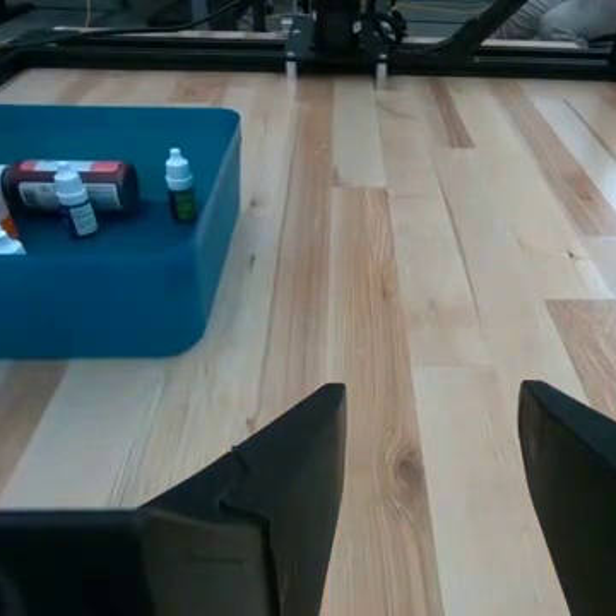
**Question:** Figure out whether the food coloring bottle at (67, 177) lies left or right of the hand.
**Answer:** left

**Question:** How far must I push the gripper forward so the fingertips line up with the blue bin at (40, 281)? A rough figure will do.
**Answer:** 14 cm

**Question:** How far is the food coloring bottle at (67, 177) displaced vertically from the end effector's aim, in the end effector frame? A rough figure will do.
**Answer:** up 2 cm

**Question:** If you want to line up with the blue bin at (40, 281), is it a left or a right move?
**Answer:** left

